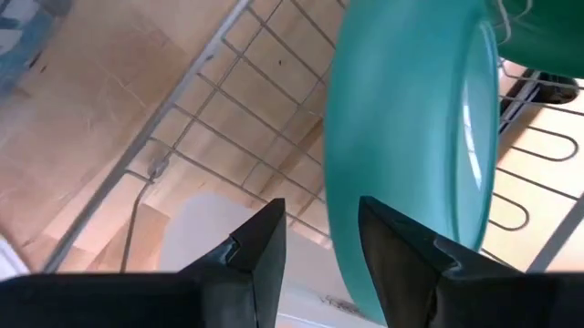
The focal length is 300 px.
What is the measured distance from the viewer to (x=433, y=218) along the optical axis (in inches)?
5.19

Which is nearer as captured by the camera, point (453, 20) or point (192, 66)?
point (453, 20)

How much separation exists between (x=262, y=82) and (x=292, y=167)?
0.084 metres

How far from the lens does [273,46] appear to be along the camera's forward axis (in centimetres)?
23.4

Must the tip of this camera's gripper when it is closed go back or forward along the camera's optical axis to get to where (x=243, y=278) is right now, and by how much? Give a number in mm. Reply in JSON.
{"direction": "back", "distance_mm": 53}

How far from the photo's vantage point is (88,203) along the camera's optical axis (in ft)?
0.698

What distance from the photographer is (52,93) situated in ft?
0.600

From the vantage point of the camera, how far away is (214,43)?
214 mm

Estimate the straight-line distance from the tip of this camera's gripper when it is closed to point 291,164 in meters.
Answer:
0.169

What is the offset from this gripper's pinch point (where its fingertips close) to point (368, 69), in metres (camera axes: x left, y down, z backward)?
(-0.020, -0.054, -0.005)

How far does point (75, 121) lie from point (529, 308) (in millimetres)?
236

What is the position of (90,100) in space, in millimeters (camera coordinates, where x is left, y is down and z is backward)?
(132, -40, -192)

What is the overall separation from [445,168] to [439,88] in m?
0.035

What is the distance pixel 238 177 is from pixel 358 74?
16.7cm

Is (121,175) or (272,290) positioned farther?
(121,175)

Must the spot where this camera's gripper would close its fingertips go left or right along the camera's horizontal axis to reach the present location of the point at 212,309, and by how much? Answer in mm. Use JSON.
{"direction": "left", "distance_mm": 21}

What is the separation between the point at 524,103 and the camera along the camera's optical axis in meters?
0.397

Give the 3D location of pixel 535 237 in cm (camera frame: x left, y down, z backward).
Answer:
(-50.4, 15.6, -60.2)

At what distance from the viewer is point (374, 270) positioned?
90 mm

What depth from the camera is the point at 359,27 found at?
115 millimetres

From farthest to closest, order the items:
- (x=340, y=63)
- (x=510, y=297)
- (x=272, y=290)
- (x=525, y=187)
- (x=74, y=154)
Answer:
(x=525, y=187) > (x=74, y=154) > (x=340, y=63) > (x=272, y=290) > (x=510, y=297)

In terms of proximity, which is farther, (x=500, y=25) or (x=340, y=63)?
(x=500, y=25)

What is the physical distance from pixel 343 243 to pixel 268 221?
0.053m

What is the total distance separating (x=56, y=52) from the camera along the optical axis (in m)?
0.177

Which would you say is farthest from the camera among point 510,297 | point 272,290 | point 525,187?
point 525,187

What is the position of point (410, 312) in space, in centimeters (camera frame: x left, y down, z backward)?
(-2.9, 3.7, -7.1)

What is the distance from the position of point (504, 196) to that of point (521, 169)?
0.052 metres
